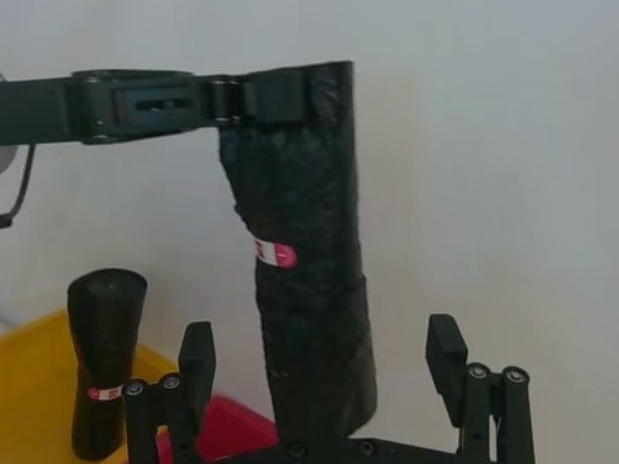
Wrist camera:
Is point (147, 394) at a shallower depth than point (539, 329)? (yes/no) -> Yes.
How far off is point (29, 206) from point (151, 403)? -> Roughly 439mm in a straight line.
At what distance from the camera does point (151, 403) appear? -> Point (151, 403) sits about 145mm away.
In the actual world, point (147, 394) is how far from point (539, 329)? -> I'd say 264mm.
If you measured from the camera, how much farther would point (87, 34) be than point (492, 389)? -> 279mm more distance.
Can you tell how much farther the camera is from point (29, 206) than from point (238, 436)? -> Looks like 78mm.
